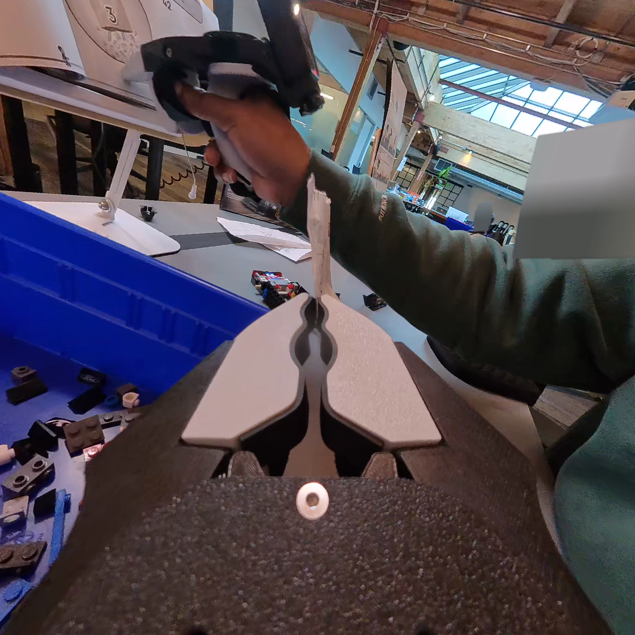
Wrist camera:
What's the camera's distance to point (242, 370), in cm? 8.2 cm.
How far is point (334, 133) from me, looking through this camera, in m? 4.978 m.
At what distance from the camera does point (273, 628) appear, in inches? 1.4 in.
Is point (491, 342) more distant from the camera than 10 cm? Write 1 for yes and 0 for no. 1
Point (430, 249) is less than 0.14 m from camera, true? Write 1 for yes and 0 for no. 0
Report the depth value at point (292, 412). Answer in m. 0.070 m.
